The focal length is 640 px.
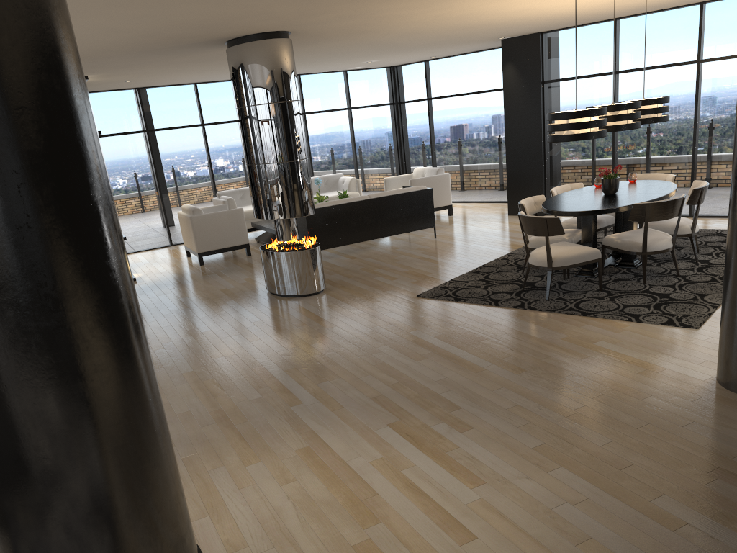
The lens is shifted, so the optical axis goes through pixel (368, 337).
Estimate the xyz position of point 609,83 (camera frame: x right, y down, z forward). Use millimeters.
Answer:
(3465, -3648, 9145)

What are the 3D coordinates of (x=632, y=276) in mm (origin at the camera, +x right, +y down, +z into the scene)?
(2675, -614, 6444)

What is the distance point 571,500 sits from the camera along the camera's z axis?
3047 mm

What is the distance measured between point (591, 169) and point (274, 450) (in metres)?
7.78

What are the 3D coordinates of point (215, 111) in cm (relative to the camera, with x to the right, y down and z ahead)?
(-277, -410, 1152)

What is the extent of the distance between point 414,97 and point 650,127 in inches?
206

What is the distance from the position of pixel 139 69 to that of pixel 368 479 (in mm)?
7027

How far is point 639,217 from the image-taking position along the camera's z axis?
19.6 feet

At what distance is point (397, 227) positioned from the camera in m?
9.24

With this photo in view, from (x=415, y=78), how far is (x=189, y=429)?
10.4 metres

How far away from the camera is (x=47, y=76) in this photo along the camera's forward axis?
1.82 m

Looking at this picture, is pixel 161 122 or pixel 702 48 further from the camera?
pixel 161 122

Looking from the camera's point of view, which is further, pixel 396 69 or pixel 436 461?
pixel 396 69

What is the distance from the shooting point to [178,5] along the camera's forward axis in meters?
4.55

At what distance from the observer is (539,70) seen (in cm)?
963

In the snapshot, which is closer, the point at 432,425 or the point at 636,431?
the point at 636,431

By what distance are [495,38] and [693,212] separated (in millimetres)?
3904

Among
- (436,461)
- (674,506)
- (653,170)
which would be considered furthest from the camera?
(653,170)

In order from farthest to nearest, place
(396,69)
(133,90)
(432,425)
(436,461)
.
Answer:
(396,69) → (133,90) → (432,425) → (436,461)

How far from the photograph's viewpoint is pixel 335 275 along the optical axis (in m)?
8.03

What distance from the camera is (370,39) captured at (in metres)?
7.96

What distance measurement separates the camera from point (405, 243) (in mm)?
9460

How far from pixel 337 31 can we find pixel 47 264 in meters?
5.84
